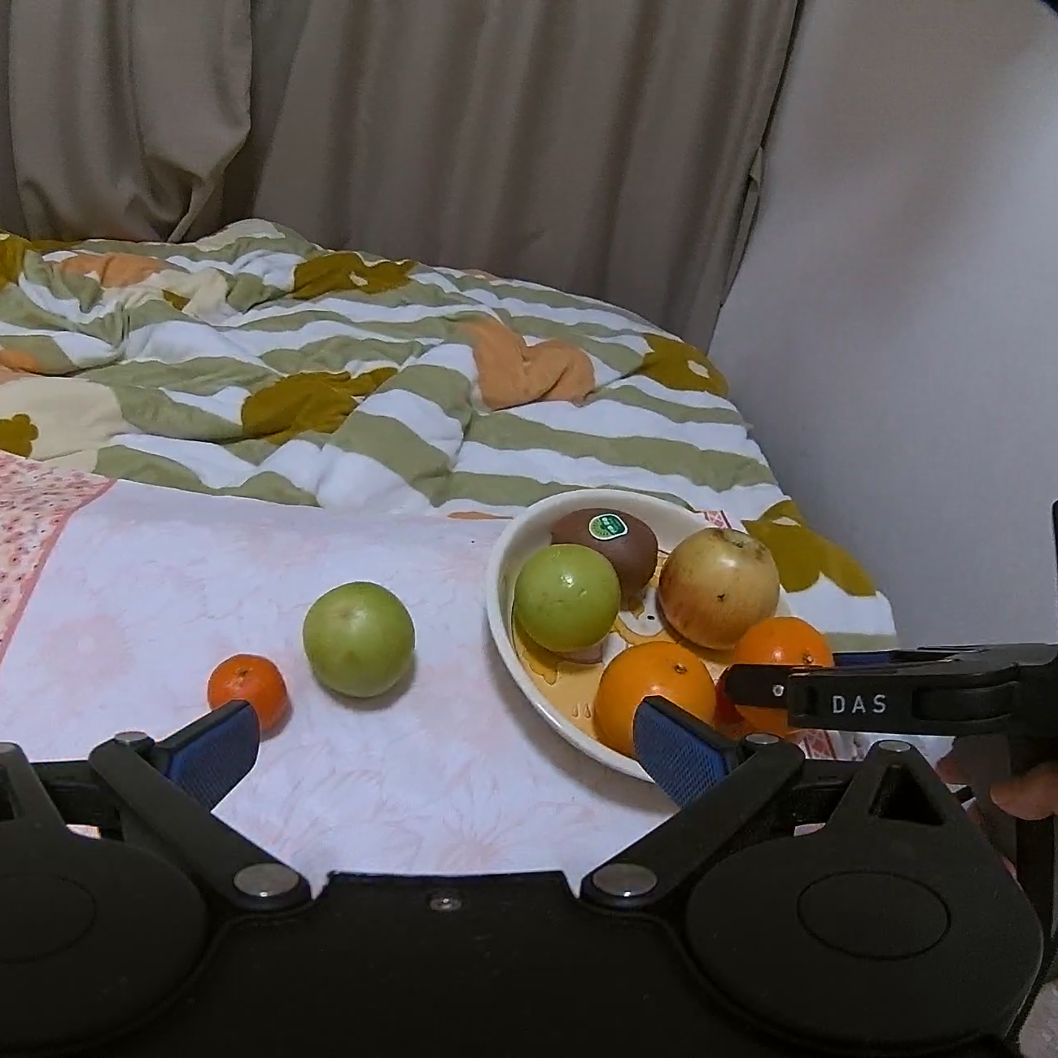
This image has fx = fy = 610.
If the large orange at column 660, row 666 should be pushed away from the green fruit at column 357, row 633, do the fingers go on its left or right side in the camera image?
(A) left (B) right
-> A
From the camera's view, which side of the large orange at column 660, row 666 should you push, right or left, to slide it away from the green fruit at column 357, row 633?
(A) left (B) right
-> A
